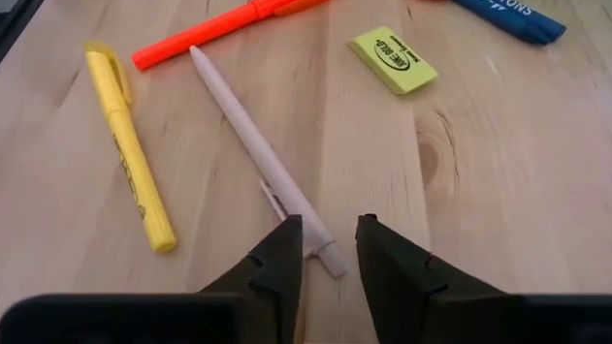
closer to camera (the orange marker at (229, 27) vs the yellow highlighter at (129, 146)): the yellow highlighter
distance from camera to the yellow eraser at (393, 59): 15.5 cm
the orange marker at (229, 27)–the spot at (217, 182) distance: 9.7 cm
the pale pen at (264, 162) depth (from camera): 13.5 cm
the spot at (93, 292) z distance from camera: 11.8 cm
